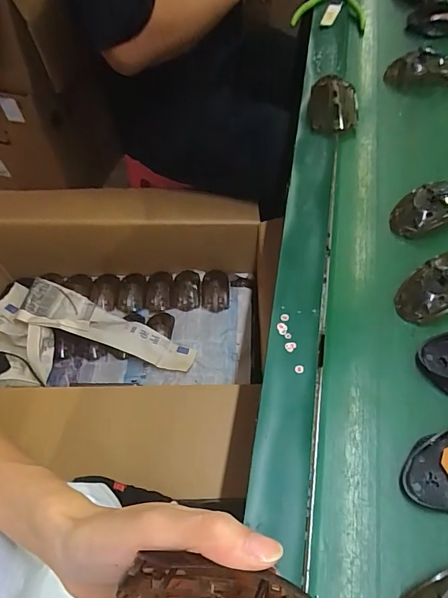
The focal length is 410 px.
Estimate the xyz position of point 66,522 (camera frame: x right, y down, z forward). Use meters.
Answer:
(-0.083, 0.120, 0.205)

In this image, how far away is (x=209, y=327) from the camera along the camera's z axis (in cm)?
89.7

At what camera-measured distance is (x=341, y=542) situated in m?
0.281

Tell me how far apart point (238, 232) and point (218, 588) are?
77.4 centimetres

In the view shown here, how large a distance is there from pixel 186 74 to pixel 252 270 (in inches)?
19.61

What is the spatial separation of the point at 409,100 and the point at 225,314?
19.35 inches

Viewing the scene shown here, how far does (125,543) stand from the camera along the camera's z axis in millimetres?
170

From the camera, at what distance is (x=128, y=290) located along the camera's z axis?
95.3cm

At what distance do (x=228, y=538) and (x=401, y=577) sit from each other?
0.198m

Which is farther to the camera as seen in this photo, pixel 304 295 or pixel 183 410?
pixel 183 410

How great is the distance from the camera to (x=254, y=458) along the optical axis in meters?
0.330

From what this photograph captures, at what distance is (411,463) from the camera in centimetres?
31.0

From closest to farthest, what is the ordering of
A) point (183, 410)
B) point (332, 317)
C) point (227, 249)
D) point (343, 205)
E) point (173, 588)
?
point (173, 588) < point (332, 317) < point (343, 205) < point (183, 410) < point (227, 249)

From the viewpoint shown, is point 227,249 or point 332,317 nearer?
point 332,317

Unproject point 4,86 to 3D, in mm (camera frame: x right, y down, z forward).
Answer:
(-602, -561, 1380)

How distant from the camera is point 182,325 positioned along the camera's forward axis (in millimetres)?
898

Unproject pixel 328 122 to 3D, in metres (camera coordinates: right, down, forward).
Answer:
(0.144, -0.218, 0.594)

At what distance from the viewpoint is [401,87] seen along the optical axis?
2.134 ft

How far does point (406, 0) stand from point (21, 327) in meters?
0.912

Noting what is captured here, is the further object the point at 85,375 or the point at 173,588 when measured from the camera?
the point at 85,375

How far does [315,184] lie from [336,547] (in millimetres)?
412

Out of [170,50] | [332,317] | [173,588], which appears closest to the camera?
[173,588]

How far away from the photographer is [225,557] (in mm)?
155
